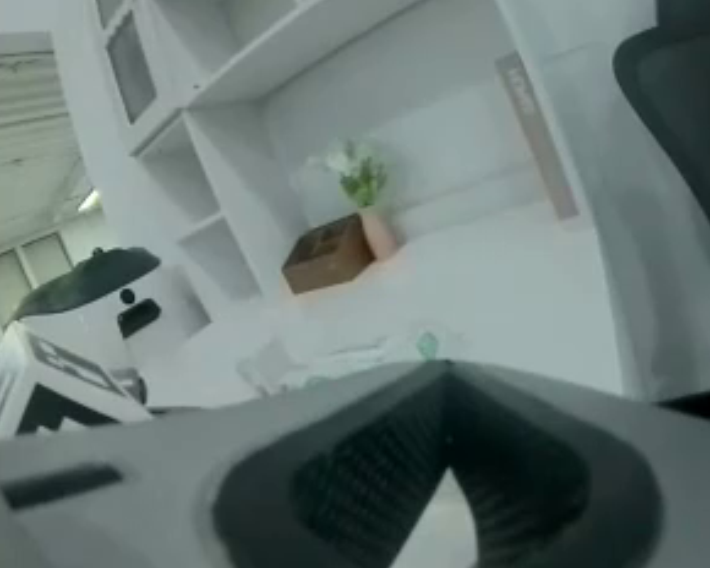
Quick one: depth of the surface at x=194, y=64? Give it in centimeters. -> about 78.4cm
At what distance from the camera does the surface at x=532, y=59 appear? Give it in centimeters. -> about 38.8cm
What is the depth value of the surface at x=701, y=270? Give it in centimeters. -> about 58.2cm
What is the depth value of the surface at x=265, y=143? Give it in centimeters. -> about 93.2cm
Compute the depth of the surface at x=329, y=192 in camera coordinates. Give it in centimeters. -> about 93.4cm
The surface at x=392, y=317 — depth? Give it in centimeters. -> about 55.2cm
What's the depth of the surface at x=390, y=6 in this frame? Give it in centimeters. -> about 58.9cm
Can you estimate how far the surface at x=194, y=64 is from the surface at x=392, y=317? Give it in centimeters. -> about 74.1cm
